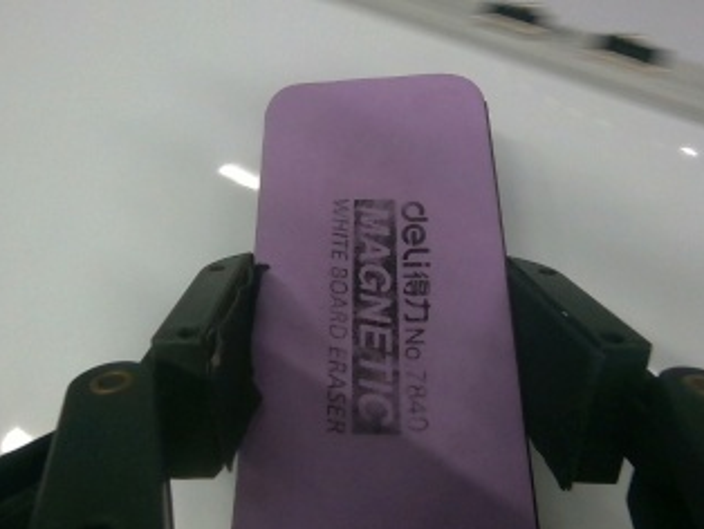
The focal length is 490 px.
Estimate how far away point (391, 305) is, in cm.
8.2
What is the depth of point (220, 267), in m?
0.088
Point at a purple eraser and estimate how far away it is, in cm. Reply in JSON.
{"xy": [384, 453], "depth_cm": 7.6}
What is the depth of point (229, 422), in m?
0.073
